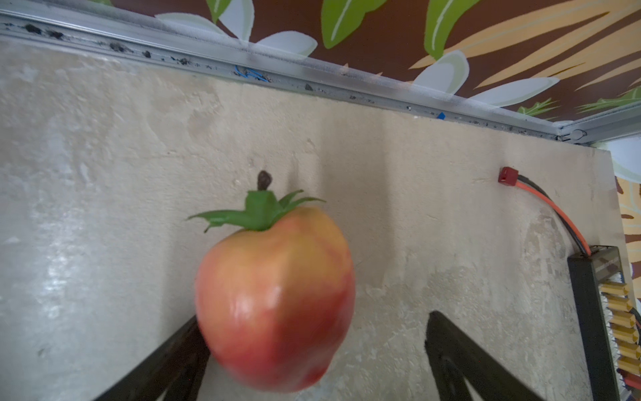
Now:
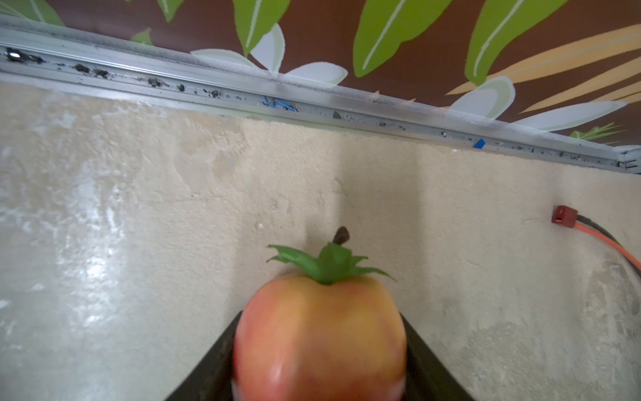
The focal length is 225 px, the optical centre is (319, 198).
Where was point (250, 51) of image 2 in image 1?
[219, 17]
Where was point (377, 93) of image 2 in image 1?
[346, 66]
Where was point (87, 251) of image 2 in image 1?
[62, 205]
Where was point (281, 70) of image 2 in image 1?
[252, 39]
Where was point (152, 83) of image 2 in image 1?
[114, 48]
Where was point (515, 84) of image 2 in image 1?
[468, 59]
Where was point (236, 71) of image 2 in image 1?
[205, 38]
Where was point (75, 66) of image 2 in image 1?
[25, 26]
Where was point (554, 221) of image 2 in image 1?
[500, 180]
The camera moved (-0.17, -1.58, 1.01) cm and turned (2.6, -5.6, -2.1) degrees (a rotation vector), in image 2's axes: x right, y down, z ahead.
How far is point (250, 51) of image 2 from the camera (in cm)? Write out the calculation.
In image 1: (219, 17)
Lens distortion: small, but non-square pixels can throw off triangulation
Depth ~ 14.3 cm
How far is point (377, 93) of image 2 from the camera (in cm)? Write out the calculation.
In image 1: (346, 66)
Lens distortion: small, but non-square pixels can throw off triangulation
Depth ~ 18.8 cm
